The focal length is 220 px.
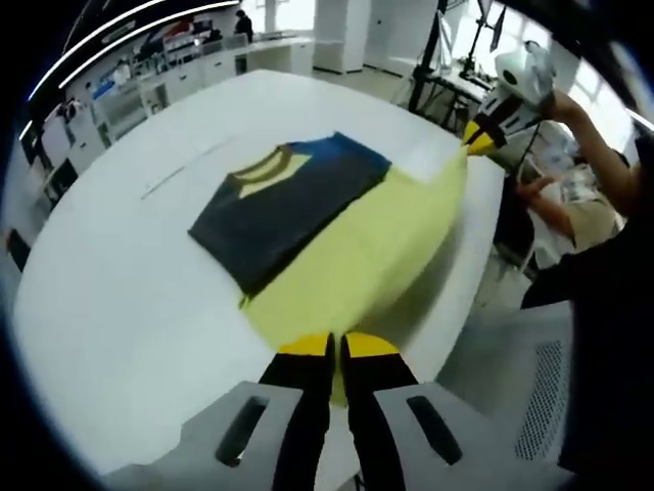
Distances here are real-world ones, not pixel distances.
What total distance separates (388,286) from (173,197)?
0.40 meters

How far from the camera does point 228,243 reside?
268mm

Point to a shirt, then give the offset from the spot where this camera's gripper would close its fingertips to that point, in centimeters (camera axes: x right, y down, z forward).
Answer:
(337, 240), offset (0.5, -5.0, 16.5)

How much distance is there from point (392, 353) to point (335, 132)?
17.43 inches

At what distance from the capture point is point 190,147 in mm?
404

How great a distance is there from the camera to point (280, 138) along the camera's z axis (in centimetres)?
42.7

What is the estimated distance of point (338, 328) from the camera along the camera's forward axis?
0.12 meters

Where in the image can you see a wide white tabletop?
[123,298]

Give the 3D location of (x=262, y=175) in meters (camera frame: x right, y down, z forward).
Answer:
(-0.128, -0.113, 0.351)

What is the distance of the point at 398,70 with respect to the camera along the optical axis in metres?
3.39

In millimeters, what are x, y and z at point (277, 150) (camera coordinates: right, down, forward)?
(-115, -176, 393)

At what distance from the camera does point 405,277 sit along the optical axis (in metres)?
0.15

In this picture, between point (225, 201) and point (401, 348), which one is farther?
point (225, 201)

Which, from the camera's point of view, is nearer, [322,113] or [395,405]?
[395,405]

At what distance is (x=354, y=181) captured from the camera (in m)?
0.35

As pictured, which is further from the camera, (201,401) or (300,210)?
(300,210)

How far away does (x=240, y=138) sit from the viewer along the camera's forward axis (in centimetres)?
42.4

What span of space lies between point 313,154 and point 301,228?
17.5cm

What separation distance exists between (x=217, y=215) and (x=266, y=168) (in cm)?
12.6
